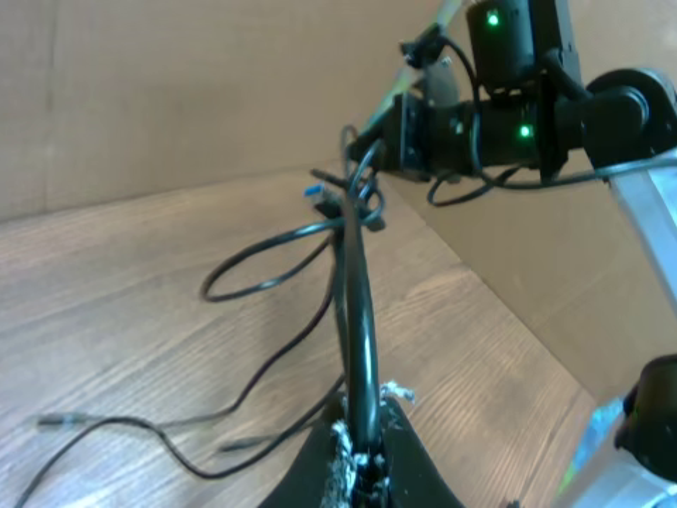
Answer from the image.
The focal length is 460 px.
1. Which of these two is further from the camera: the spot at pixel (59, 464), the spot at pixel (255, 82)?
1. the spot at pixel (59, 464) 2. the spot at pixel (255, 82)
2
2. How far away does the spot at pixel (116, 236) sit from the point where this was shot?
1. 70.9 centimeters 2. 46.9 centimeters 3. 31.1 centimeters 4. 107.2 centimeters
1
3. What's the depth to the spot at pixel (133, 81)?
1. 97.2 centimeters 2. 61.5 centimeters 3. 38.9 centimeters 4. 24.6 centimeters
2
4. At what distance from the camera does the spot at pixel (497, 230) appear?
1. 14.8 centimeters 2. 53.4 centimeters 3. 101.2 centimeters 4. 28.1 centimeters
3
5. Check whether the distance from the camera to the spot at pixel (233, 487) exceeds 80 centimeters.
1. Yes 2. No
2
6. what's the real distance the spot at pixel (255, 82) to the spot at pixel (497, 230)
1. 59.9 centimeters 2. 184.0 centimeters 3. 105.0 centimeters 4. 34.2 centimeters
1
7. What is the distance between the spot at pixel (233, 487) and the spot at pixel (59, 89), measured point to point?
1. 51.3 centimeters 2. 88.7 centimeters
1
8. Say the depth of the spot at pixel (59, 89).
1. 56.3 centimeters 2. 79.0 centimeters
1
